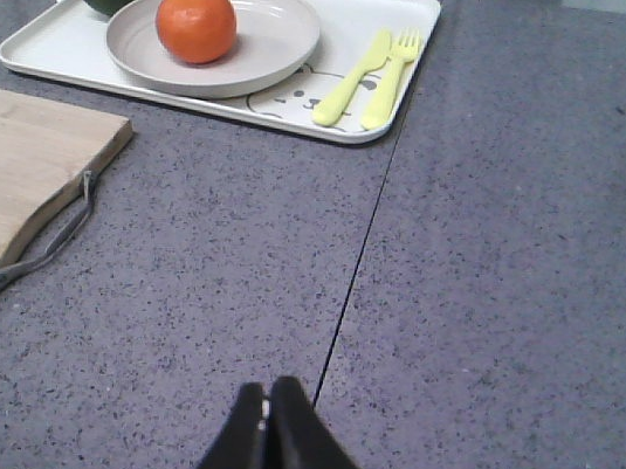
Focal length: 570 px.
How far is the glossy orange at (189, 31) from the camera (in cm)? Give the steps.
Real size ≈ 6.8 cm
Edge pixels: (158, 31), (235, 31)
Size in pixels = 235 - 158 = 77 px
Distance from the camera = focal length × real size / size in pixels = 570 × 6.8 / 77 = 50.3 cm
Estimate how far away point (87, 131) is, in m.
0.451
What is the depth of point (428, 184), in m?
0.426
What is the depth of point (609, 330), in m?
0.337
